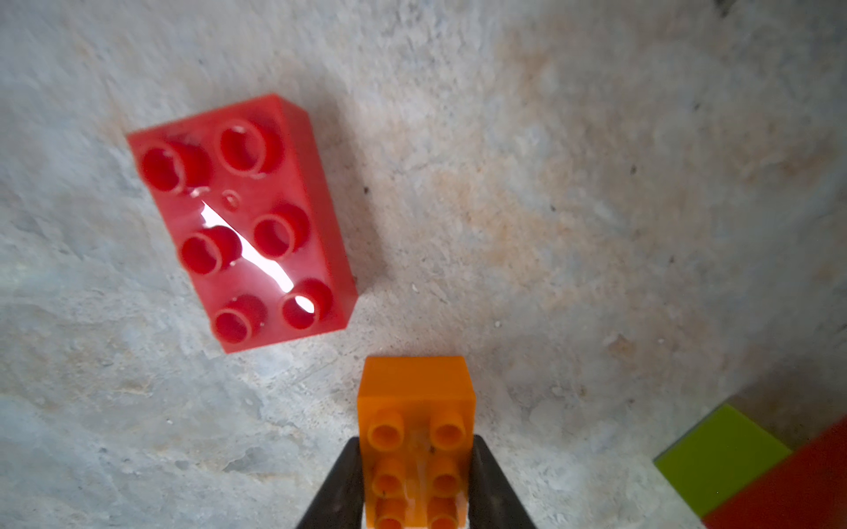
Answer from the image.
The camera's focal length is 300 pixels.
### Is the separation between the red brick seen at [243, 225] and the tool tip below 4 centimeters? (Y/N)
N.

### Alignment to the orange lego brick seen at [414, 403], two components please: lateral and vertical.
0.0 centimeters right, 2.5 centimeters up.

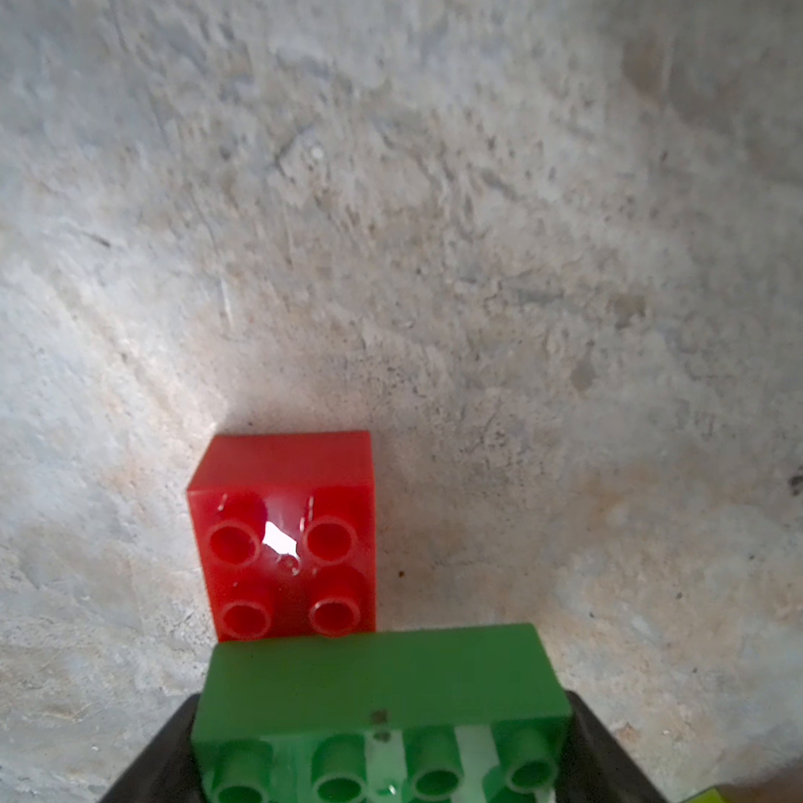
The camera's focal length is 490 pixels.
### Is the separation between the red brick seen at [292, 534] and the tool tip below 9.6 centimeters? (Y/N)
Y.

### Alignment to the dark green lego brick seen at [380, 690], two components please: lateral and vertical.
0.1 centimeters right, 1.5 centimeters up.

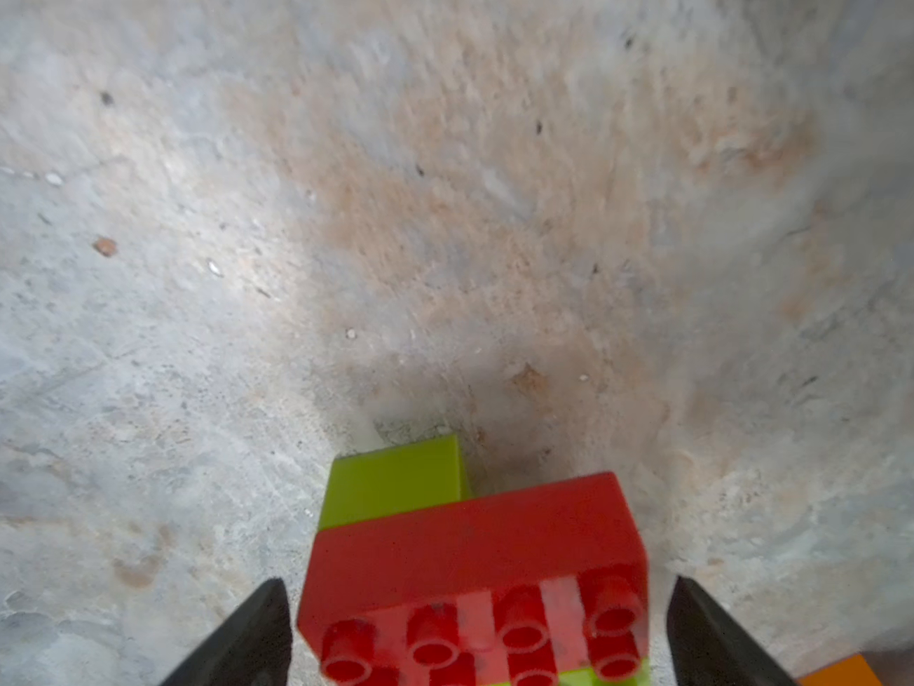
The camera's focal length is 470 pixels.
### Is the separation between the lime brick seen at [392, 480] and the tool tip below 5.7 centimeters? (Y/N)
Y.

